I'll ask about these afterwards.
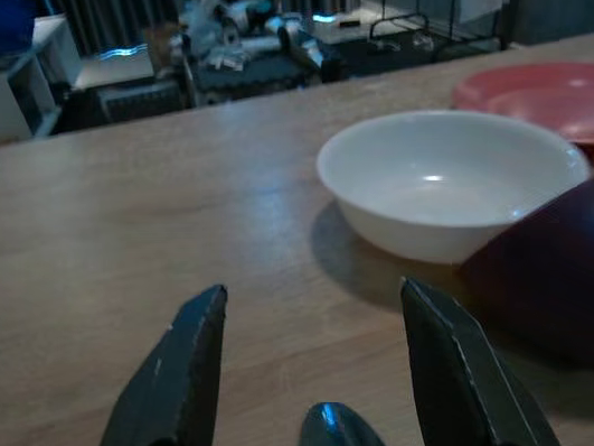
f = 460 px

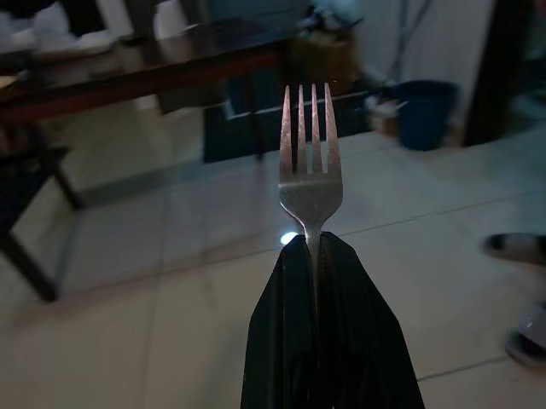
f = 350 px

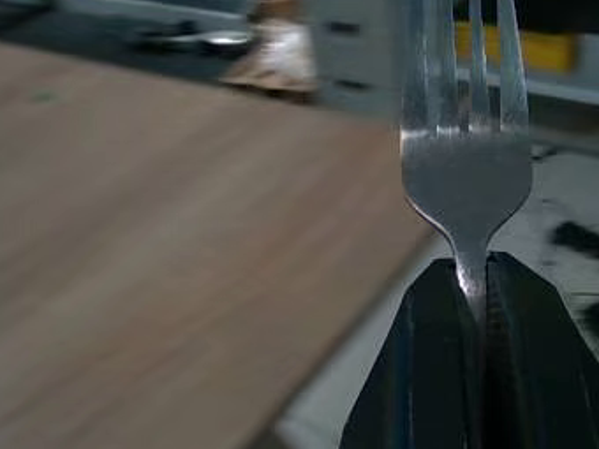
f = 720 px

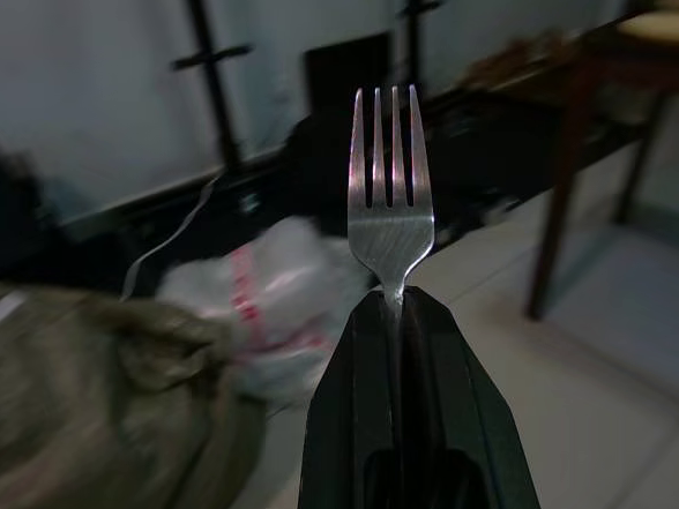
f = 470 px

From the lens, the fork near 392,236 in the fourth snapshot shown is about 12cm away.
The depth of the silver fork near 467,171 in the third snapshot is 12cm.
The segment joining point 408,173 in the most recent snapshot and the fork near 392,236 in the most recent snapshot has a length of 2cm.
